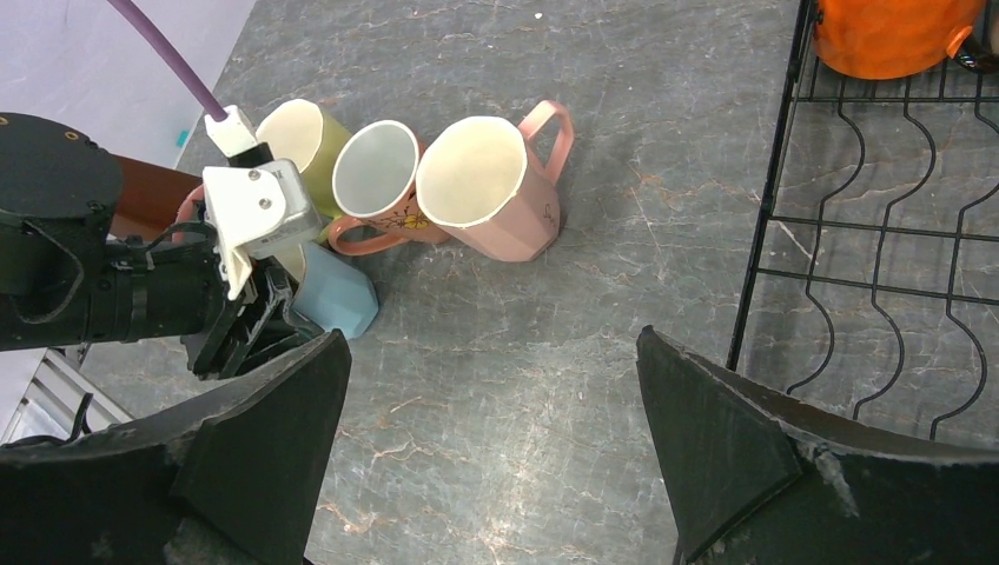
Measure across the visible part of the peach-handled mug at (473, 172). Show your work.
Actual size ≈ 9.8 cm
Edges: (420, 164), (555, 185)
Size in pixels = sqrt((555 - 420)^2 + (185 - 164)^2) = 137 px
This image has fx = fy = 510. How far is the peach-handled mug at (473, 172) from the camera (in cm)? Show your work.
Depth = focal length * actual size / size in pixels = 510 * 9.8 / 137 = 36.5 cm
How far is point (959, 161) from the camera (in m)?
0.323
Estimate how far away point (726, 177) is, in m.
0.382
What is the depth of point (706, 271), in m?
0.370
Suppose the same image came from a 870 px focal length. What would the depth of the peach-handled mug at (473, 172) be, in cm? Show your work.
Depth = focal length * actual size / size in pixels = 870 * 9.8 / 137 = 62.2 cm
